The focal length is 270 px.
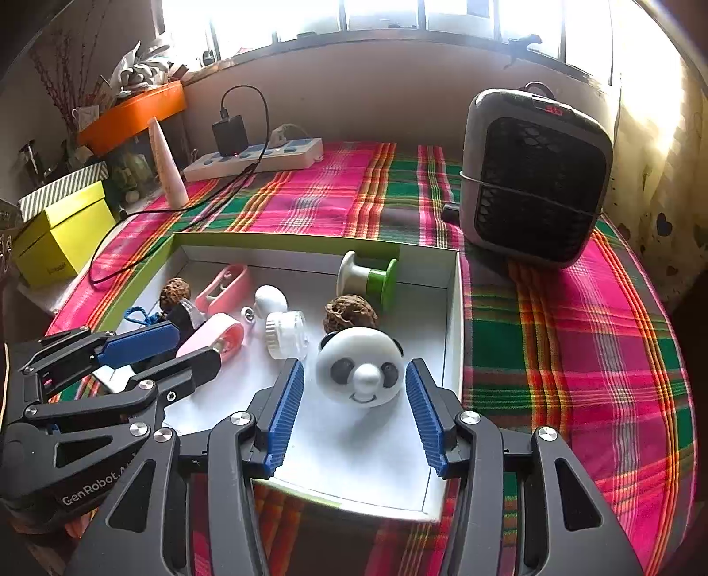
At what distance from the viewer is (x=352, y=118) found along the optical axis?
41.9cm

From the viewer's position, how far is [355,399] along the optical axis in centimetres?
12.3

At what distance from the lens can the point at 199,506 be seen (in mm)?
96

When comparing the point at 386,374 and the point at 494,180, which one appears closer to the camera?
the point at 386,374

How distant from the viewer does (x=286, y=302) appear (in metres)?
0.185

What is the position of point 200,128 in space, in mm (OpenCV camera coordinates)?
(-344, -381, 458)

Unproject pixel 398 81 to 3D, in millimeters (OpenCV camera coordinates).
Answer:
(79, -371, 355)

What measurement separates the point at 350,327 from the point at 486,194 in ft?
0.436

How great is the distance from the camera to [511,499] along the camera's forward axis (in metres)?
0.090

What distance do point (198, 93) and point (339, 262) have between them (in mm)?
578

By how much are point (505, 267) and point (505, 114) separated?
0.387 ft

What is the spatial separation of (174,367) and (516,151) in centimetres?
23.1

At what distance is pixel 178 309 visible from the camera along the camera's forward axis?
0.521 ft

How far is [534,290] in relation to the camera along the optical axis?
0.175 meters

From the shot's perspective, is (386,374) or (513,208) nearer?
(386,374)

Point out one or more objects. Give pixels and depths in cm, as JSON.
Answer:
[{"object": "panda-faced knob", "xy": [359, 367], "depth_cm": 12.2}]

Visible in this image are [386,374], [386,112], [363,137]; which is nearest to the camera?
[386,374]

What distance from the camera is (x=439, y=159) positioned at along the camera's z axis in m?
0.349
